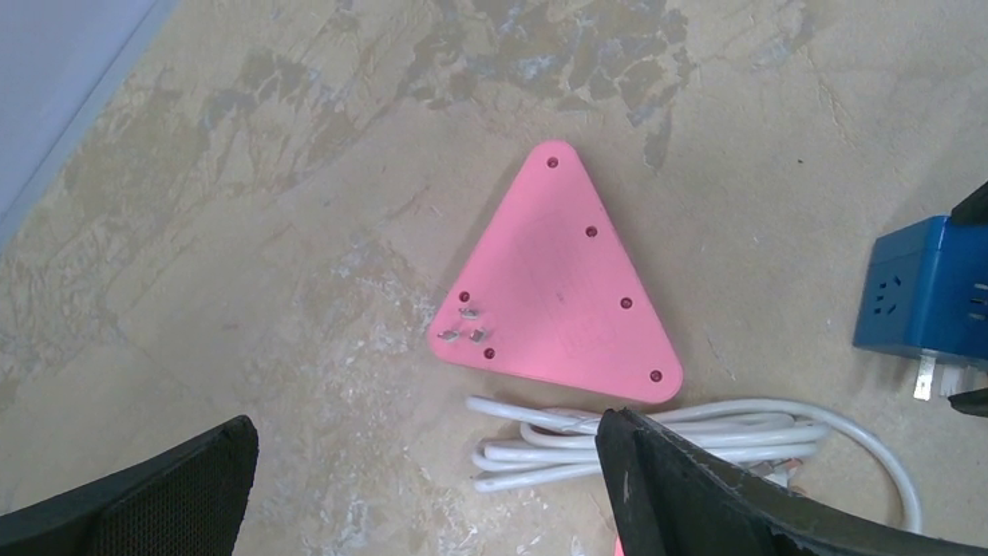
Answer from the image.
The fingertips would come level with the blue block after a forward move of 96 mm.
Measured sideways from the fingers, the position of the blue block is 212 mm right.
